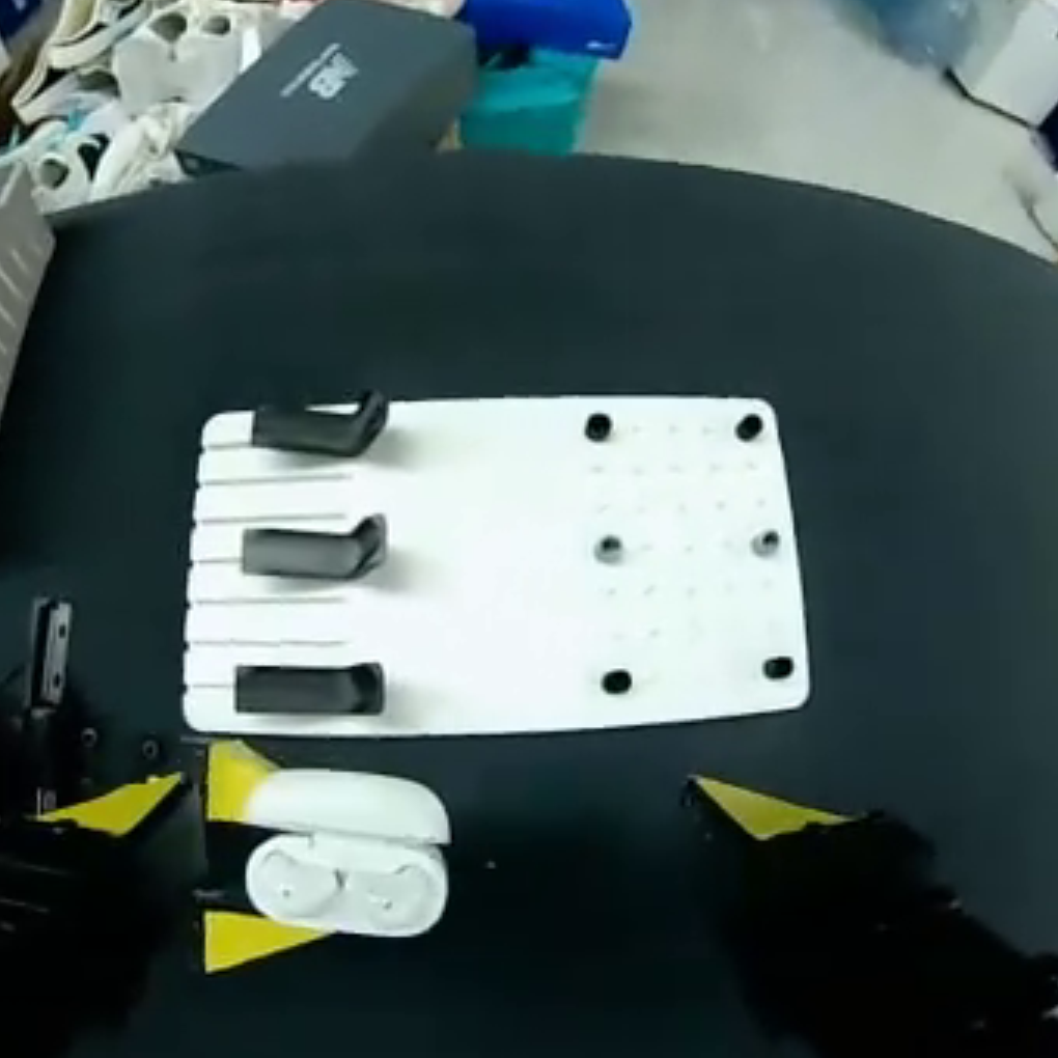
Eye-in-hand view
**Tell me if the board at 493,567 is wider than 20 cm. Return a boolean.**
False

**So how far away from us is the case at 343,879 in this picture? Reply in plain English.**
Estimated at 14.2 cm.

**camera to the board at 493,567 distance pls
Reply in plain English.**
It's roughly 29.9 cm from the lens.

